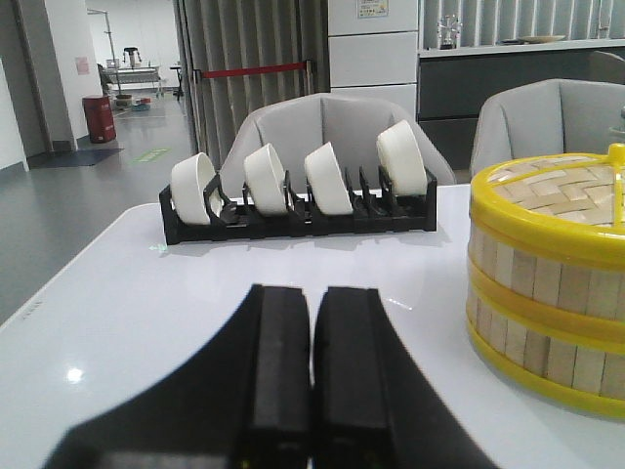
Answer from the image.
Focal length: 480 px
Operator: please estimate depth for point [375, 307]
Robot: about 0.107m
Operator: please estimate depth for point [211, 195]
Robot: about 0.744m
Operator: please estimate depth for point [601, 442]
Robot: about 0.328m
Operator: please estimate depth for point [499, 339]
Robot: about 0.399m
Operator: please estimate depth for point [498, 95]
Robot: about 1.094m
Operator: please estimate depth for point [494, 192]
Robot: about 0.396m
